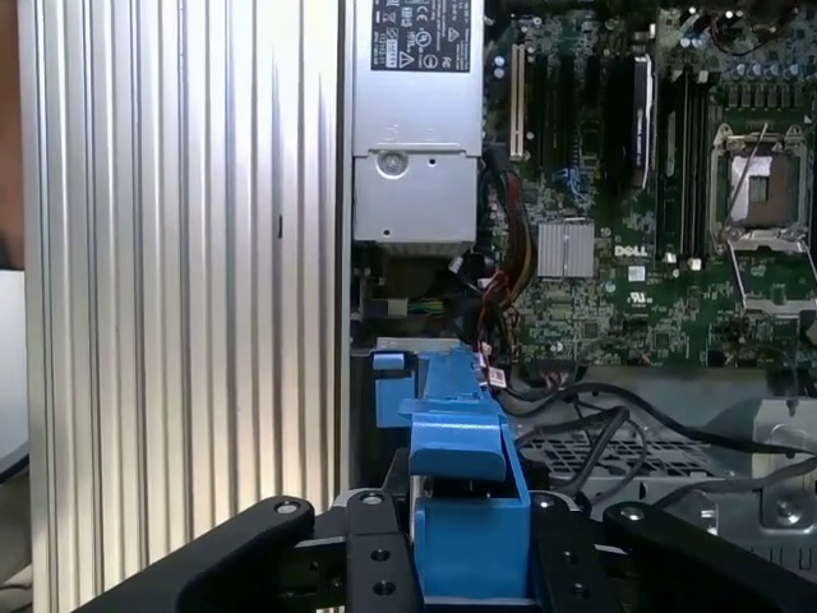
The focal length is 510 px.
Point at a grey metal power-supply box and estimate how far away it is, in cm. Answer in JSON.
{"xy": [418, 47], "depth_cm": 25.1}
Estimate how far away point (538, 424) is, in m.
0.419
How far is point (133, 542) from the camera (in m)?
0.423
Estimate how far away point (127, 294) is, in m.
0.415
